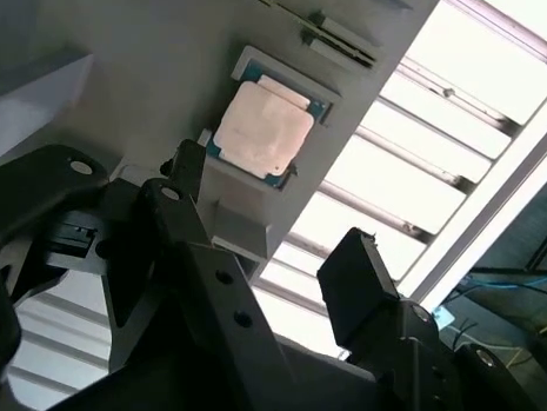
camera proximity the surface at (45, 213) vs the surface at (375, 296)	The surface at (45, 213)
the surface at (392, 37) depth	243 mm
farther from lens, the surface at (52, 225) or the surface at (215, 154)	The surface at (215, 154)
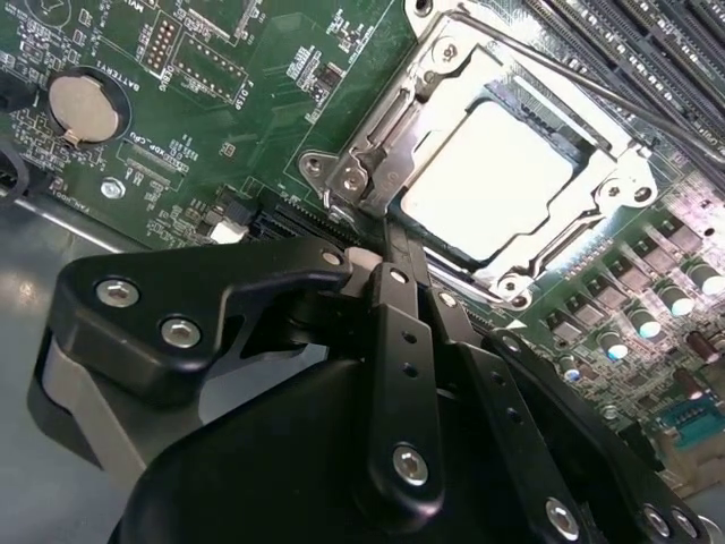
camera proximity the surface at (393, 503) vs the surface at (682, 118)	The surface at (393, 503)
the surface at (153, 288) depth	76 mm
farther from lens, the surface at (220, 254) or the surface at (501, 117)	The surface at (501, 117)
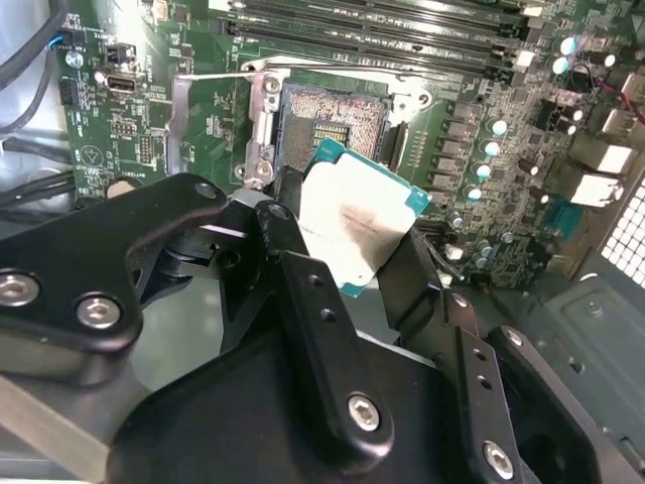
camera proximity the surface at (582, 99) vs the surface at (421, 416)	The surface at (421, 416)
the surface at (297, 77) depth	210 mm
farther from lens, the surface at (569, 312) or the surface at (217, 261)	The surface at (569, 312)
